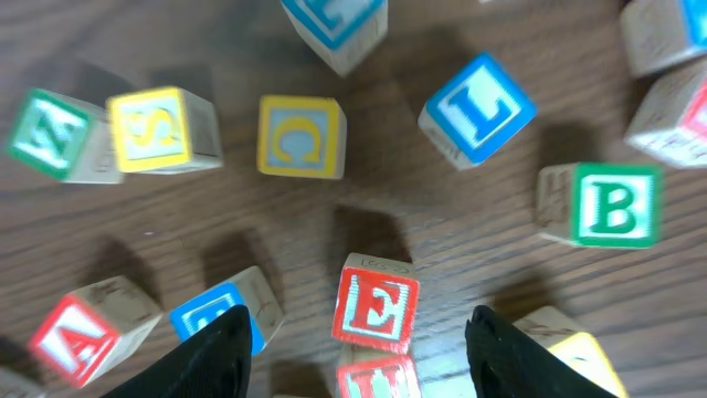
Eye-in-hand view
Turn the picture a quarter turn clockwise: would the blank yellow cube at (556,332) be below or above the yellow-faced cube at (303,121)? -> Below
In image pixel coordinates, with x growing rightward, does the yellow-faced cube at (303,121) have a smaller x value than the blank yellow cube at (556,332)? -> Yes
